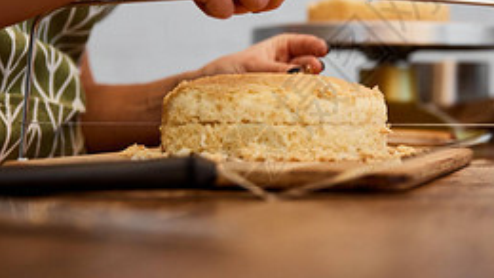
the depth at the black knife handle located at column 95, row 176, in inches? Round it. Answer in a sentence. From the lens, the black knife handle located at column 95, row 176 is about 26 inches away.
